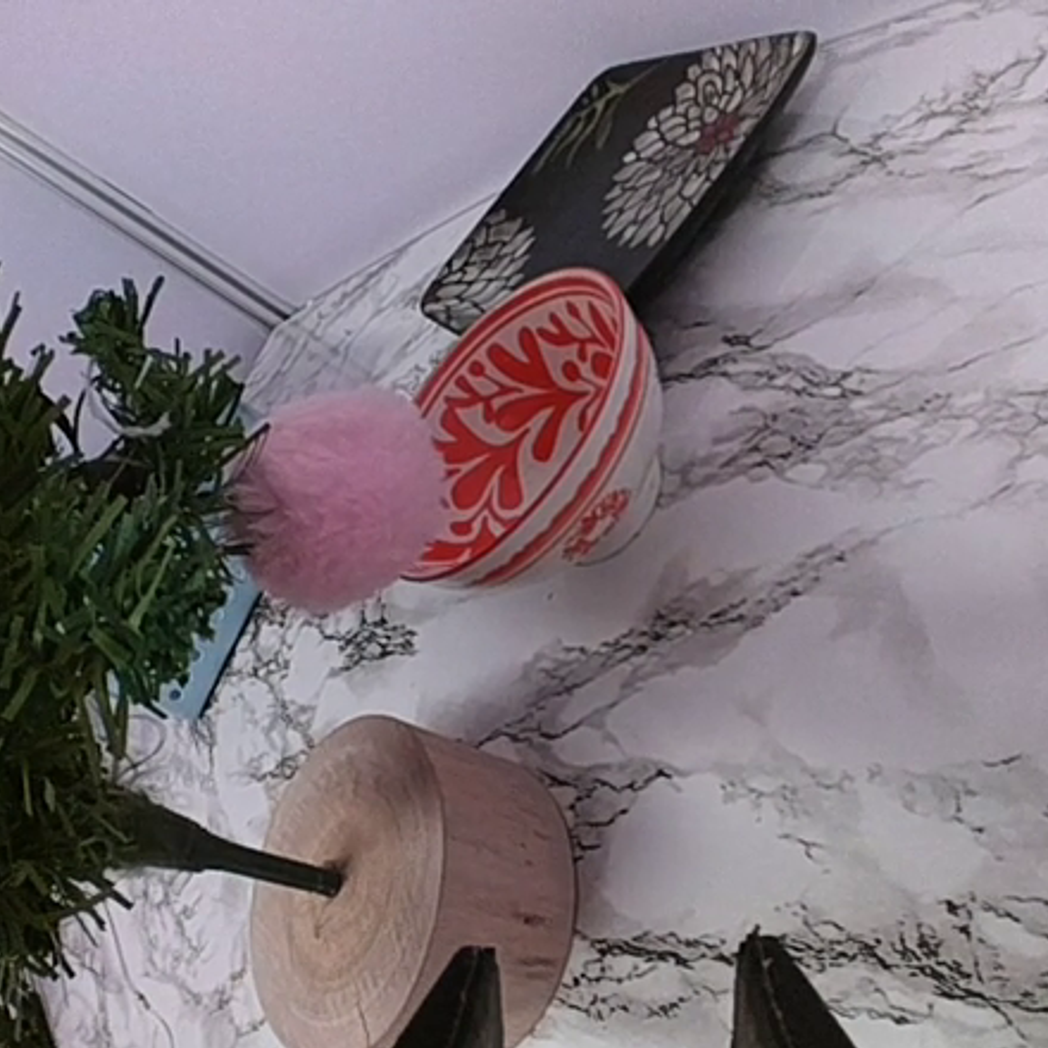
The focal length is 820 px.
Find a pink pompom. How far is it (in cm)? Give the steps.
Position in the image: (339, 487)
Edge pixels: (298, 402), (375, 595)
Size in pixels = √((375 - 298)² + (595 - 402)²) = 208 px
Physical size ≈ 5.2 cm
Distance from the camera = focal length × physical size / size in pixels = 820 × 5.2 / 208 = 20.5 cm
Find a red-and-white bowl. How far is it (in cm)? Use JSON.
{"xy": [541, 406], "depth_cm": 30.2}
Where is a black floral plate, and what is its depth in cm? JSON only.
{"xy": [615, 191], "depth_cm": 38.3}
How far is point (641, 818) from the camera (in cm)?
22.0
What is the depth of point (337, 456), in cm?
18.8
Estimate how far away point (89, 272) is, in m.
0.717
